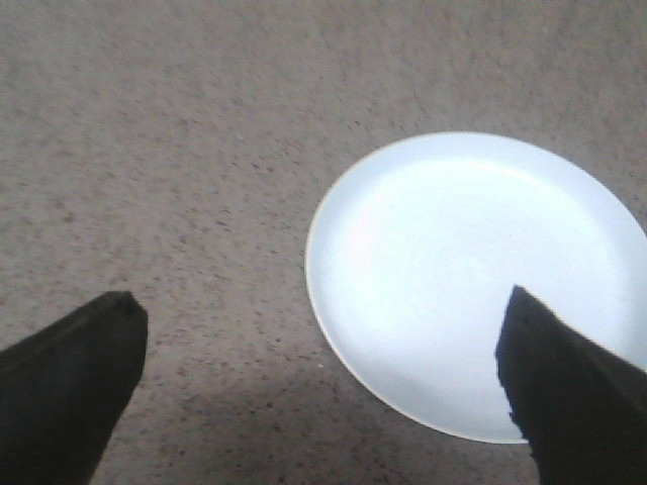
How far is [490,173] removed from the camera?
322 mm

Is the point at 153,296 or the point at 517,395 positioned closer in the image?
the point at 517,395

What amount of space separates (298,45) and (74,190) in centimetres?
20.5

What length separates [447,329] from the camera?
264 millimetres

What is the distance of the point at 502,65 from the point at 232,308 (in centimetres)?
27.9

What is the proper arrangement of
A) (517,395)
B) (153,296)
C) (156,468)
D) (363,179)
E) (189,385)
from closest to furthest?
(517,395), (156,468), (189,385), (153,296), (363,179)

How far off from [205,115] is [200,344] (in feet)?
0.569

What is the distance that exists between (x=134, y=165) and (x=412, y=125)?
0.635 feet

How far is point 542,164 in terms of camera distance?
1.024ft

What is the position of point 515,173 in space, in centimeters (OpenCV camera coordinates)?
(12.2, -3.0, 31.9)

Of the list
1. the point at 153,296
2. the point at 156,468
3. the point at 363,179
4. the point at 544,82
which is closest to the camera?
the point at 156,468

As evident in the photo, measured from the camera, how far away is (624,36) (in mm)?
406

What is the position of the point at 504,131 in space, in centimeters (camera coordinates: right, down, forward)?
(12.6, -6.2, 34.8)

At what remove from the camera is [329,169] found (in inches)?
13.04

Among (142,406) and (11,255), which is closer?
(142,406)

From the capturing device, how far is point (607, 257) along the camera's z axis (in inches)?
11.14

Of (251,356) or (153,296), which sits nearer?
(251,356)

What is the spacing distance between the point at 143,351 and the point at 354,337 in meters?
0.171

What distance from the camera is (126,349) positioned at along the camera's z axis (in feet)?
0.303

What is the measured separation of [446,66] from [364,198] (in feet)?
0.494

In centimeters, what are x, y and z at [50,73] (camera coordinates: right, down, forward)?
(-21.4, -11.5, 39.1)

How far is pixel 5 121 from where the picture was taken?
0.361 metres

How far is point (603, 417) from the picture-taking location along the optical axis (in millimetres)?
71
